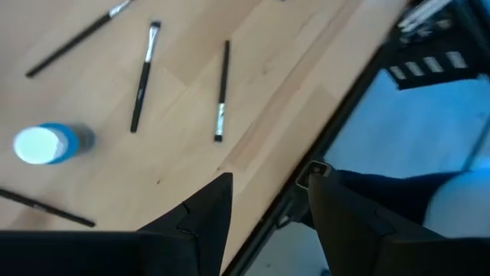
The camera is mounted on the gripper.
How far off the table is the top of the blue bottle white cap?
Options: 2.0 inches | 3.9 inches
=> 3.9 inches
